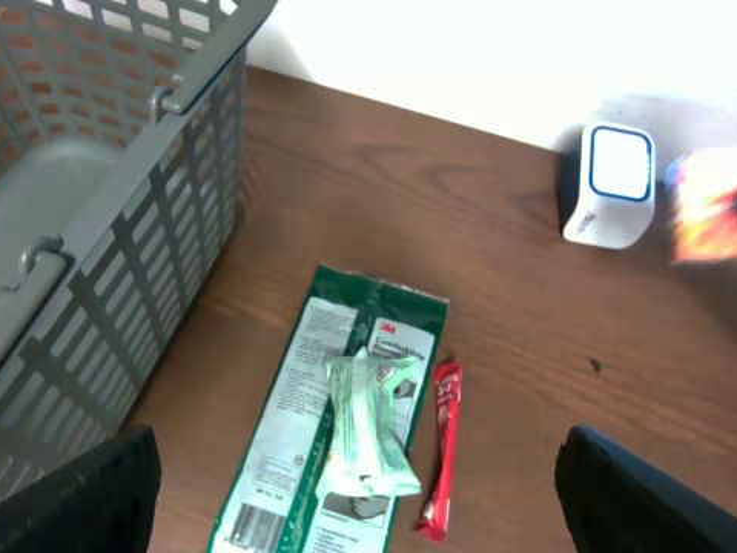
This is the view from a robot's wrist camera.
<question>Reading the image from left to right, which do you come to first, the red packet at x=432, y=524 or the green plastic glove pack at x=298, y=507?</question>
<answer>The green plastic glove pack</answer>
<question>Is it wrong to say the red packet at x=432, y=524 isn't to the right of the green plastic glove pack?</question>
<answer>Yes</answer>
